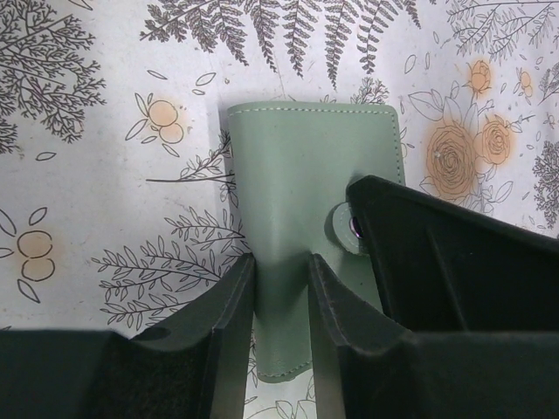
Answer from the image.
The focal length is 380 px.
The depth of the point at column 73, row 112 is 13 centimetres.
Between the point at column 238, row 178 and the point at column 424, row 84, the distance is 12 centimetres.
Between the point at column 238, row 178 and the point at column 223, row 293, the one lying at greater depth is the point at column 238, row 178.
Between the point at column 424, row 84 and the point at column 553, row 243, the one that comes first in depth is the point at column 553, row 243.
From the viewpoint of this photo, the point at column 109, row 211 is 13 centimetres away.
